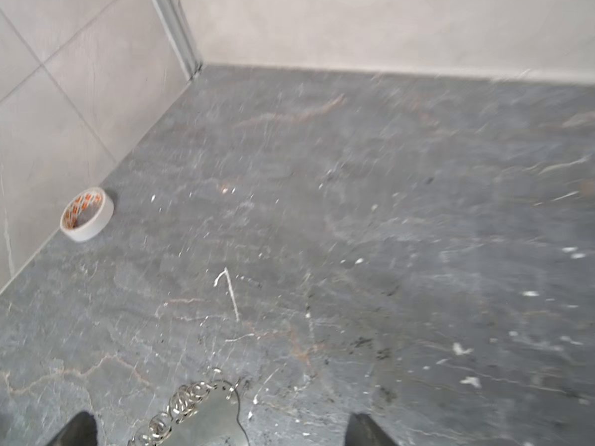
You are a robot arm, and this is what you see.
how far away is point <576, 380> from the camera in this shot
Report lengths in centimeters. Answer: It's 29.3 cm away.
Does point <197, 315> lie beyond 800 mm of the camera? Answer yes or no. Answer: No.
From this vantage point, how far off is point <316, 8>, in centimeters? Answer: The depth is 55.7 cm.
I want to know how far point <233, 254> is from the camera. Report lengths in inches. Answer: It's roughly 16.3 in from the lens.
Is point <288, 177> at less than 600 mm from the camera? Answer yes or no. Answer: Yes.
